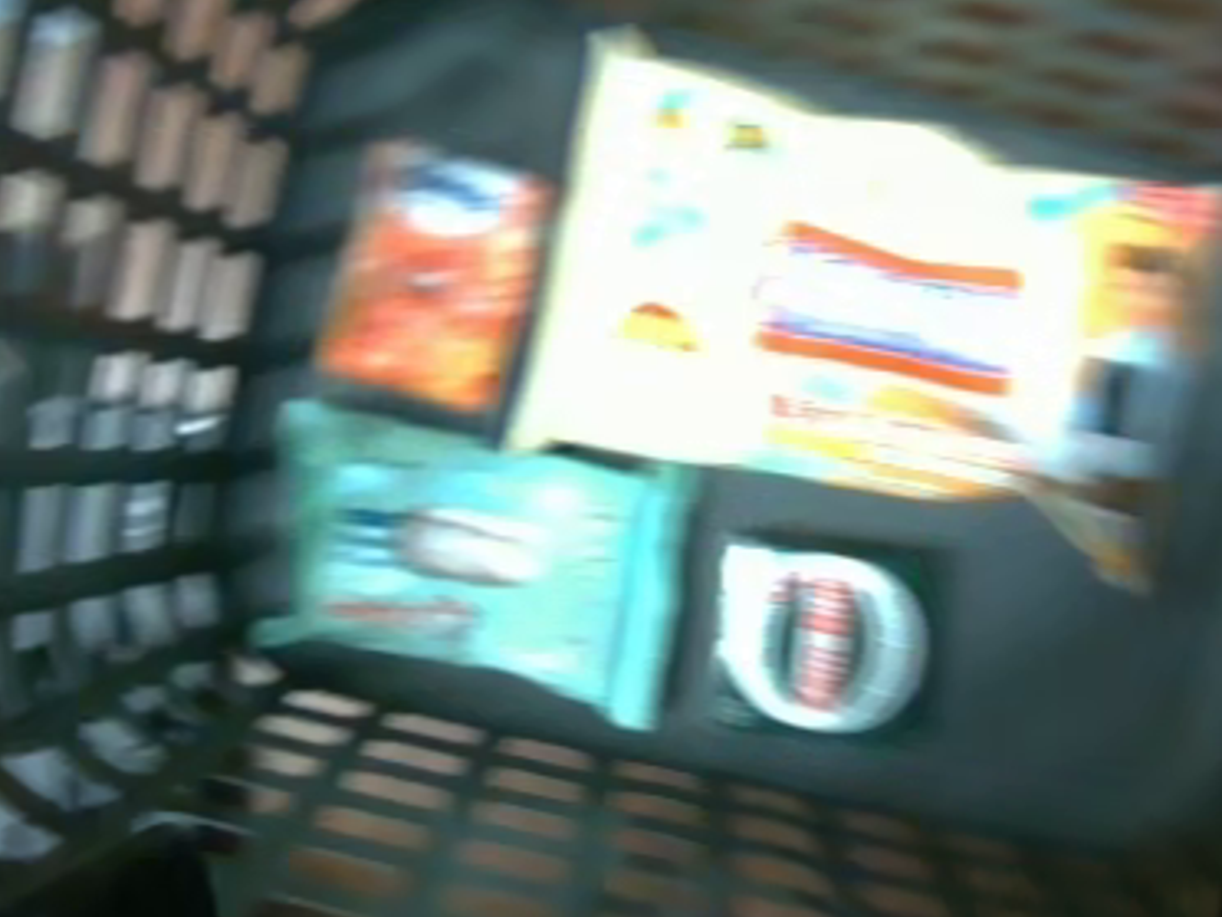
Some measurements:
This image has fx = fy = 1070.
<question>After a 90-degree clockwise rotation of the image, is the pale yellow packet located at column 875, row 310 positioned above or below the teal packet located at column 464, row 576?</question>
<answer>below</answer>
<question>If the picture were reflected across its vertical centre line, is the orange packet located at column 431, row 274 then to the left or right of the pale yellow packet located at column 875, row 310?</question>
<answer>right</answer>
